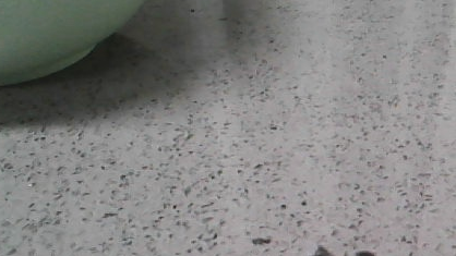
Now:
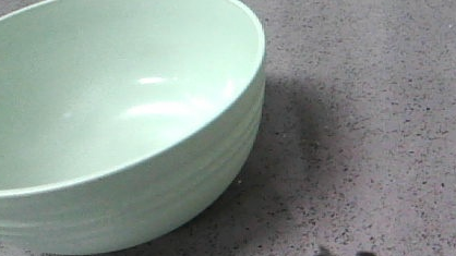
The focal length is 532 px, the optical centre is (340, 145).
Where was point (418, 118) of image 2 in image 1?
[359, 6]
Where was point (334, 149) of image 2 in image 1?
[259, 25]
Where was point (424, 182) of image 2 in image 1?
[363, 55]
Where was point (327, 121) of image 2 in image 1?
[255, 4]
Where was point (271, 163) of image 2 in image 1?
[181, 34]
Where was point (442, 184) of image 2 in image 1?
[383, 57]
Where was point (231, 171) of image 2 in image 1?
out of view
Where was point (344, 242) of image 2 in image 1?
[261, 100]
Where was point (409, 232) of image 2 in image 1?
[342, 94]
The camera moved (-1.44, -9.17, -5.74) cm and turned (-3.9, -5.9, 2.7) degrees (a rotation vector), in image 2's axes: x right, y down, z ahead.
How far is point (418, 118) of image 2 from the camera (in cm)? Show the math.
Match in image 1: (359, 6)
Lens distortion: small
Corrected for the turn = (359, 6) rotated by (3.9, 5.9, -2.7) degrees = (408, -37)
Shift in y = -37 - 118 = -155 px
Pixels from centre = -37 - 145 = -182 px
Depth = (focal length × move down - pixels from centre × move ahead) / shift = (532 × (-9.17) - (-182) × (-5.74)) / (-155) = (-4878.44 - 1044.68) / (-155) = -5923.12 / (-155) = 38.2 cm
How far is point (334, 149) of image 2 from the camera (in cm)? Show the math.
Match in image 1: (259, 25)
Lens distortion: small
Corrected for the turn = (259, 25) rotated by (3.9, 5.9, -2.7) degrees = (307, -9)
Shift in y = -9 - 149 = -158 px
Pixels from centre = -9 - 145 = -154 px
Depth = (focal length × move down - pixels from centre × move ahead) / shift = (532 × (-9.17) - (-154) × (-5.74)) / (-158) = (-4878.44 - 883.96) / (-158) = -5762.4 / (-158) = 36.5 cm
